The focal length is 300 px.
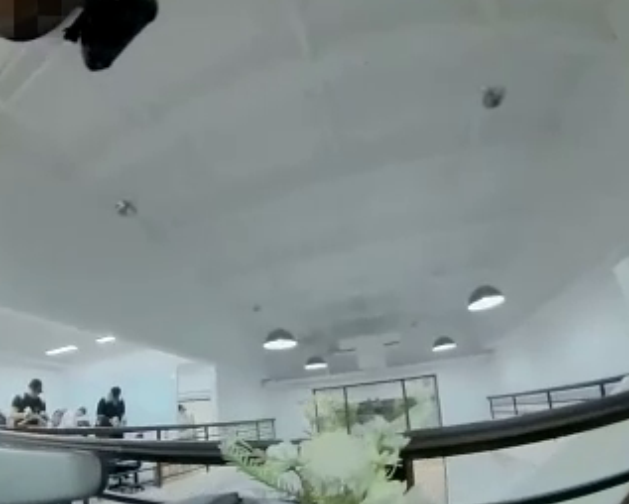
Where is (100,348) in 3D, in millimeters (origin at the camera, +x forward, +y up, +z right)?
(5386, -1947, -4809)

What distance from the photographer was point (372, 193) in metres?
4.08

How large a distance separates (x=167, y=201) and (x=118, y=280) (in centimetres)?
124.9

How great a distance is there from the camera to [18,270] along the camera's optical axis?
2128 mm

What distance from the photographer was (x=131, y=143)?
2.71 metres

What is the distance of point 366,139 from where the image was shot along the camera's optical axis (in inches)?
132.65

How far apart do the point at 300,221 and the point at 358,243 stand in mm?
1066

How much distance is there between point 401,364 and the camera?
22.832 ft

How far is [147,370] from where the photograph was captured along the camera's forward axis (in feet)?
17.54

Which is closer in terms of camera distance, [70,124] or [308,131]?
[70,124]

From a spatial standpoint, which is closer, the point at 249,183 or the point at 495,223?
the point at 249,183

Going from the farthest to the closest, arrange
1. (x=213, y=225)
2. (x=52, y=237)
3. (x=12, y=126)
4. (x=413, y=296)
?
(x=413, y=296), (x=213, y=225), (x=52, y=237), (x=12, y=126)

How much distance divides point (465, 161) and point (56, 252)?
15.867ft

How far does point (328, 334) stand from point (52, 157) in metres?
6.17

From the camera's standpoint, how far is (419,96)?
2.97 m

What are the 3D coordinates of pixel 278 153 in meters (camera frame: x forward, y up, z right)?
(3.330, 1.066, -0.356)

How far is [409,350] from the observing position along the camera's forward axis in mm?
6935

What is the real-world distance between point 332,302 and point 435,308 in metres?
2.59

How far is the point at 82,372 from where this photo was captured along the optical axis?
5.21 m

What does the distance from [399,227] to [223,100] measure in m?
3.03

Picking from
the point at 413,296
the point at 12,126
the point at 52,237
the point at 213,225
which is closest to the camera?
the point at 12,126

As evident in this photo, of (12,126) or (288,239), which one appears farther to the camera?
(288,239)

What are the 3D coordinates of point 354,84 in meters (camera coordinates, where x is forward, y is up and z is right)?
(2.793, 1.528, 0.397)
